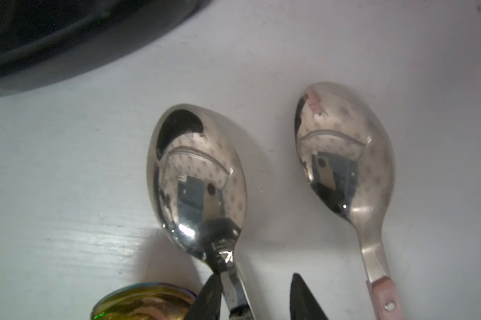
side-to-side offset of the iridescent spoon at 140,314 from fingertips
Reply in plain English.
With respect to the gripper tips, the lateral displacement of the iridescent spoon at 140,314 is 0.051 meters left.
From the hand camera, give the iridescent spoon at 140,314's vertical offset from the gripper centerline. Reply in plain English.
According to the wrist camera, the iridescent spoon at 140,314 sits relative to the claw's center line at 0.006 meters down.
